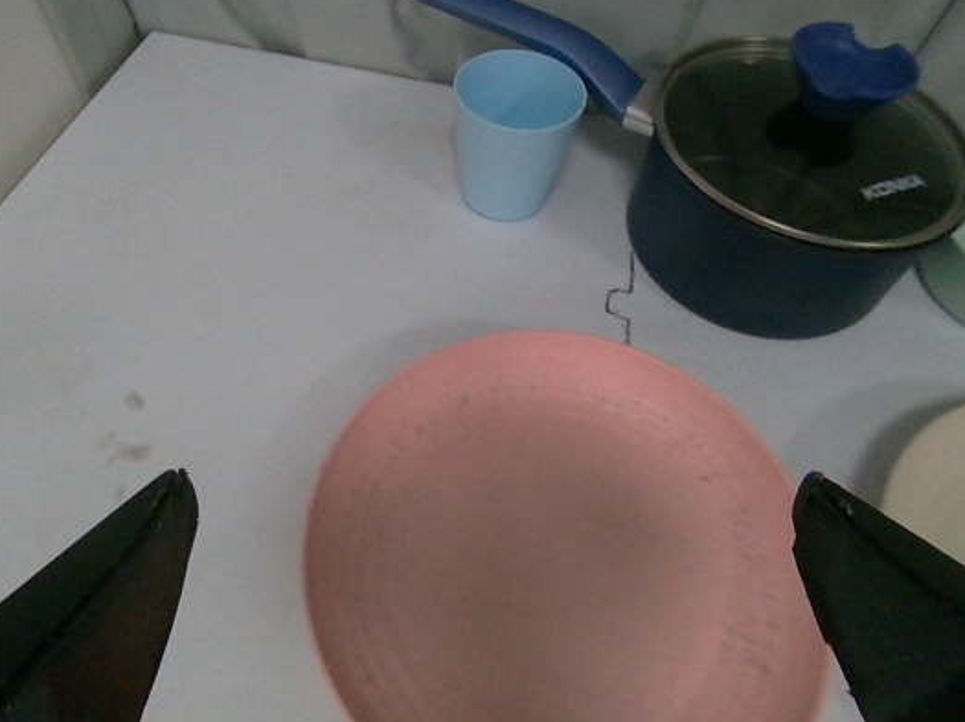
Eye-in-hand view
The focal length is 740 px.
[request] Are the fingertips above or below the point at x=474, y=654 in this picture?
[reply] above
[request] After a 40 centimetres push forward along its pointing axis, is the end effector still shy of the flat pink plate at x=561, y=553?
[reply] no
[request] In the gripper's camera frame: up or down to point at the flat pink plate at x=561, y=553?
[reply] down
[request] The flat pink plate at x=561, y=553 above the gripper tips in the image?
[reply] no
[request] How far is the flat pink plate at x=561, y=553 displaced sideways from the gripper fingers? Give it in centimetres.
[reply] right 6.1 centimetres
